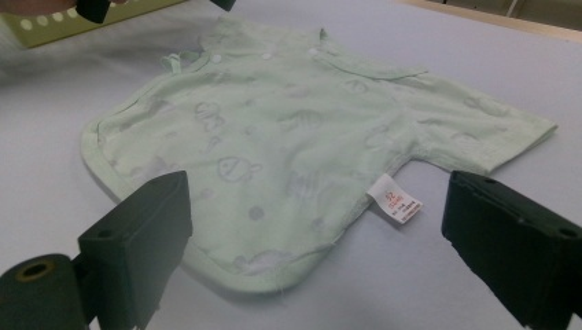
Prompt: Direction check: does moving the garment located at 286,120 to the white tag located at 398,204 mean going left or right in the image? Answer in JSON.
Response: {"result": "right"}

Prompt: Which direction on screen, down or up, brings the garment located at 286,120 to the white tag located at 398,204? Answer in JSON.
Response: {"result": "down"}

